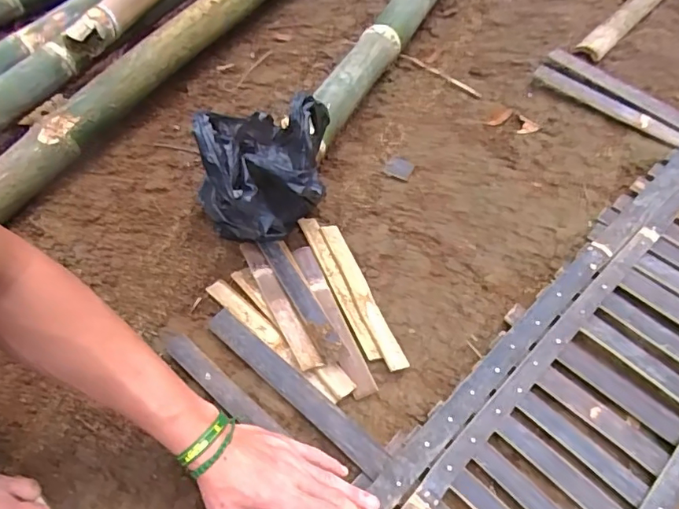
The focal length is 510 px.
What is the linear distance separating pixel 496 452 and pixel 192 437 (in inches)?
11.93

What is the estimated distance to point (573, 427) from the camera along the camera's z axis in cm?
55.7

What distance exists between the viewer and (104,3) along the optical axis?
711 millimetres

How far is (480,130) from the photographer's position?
2.751ft

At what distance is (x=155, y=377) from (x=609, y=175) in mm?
689

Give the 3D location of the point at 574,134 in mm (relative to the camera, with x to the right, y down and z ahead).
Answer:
(355, -182, 837)

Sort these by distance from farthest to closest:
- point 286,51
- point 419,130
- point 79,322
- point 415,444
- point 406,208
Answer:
point 286,51 > point 419,130 > point 406,208 > point 415,444 > point 79,322

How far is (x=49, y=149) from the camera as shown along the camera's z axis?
0.651 meters

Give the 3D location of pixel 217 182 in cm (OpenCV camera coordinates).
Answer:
(-13.2, -7.8, 54.1)

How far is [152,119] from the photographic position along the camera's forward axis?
799mm

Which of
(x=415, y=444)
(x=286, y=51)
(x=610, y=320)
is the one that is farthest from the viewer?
(x=286, y=51)

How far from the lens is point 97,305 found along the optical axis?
1.346 ft

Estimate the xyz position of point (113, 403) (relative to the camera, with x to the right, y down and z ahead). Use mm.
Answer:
(-194, 128, 416)

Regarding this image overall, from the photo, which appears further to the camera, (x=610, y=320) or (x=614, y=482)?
(x=610, y=320)

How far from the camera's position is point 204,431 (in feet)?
1.454

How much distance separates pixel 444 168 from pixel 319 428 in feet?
1.402

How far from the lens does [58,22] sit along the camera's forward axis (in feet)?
2.722

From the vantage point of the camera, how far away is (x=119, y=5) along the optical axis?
0.736 m

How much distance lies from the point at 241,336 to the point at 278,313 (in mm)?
52

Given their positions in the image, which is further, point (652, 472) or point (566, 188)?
point (566, 188)

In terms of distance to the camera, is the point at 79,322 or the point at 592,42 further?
the point at 592,42

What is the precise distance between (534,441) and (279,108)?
1.965ft

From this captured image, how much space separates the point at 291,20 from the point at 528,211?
0.569 metres
